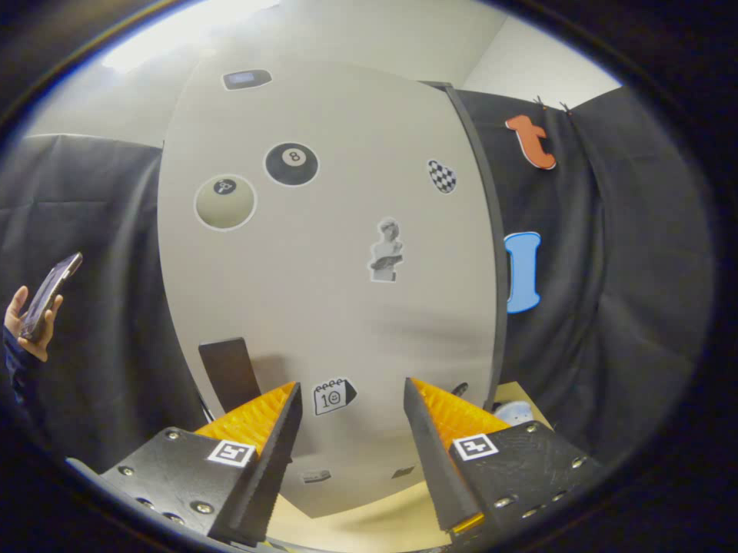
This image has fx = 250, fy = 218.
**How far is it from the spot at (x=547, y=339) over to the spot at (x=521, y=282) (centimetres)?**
34.9 cm

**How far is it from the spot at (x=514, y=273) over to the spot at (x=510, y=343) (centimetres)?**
33.0 cm

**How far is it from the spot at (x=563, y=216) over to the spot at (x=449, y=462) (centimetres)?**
114.9 cm

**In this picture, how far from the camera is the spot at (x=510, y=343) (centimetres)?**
88.7 cm

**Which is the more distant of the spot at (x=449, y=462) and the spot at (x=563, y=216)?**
the spot at (x=563, y=216)

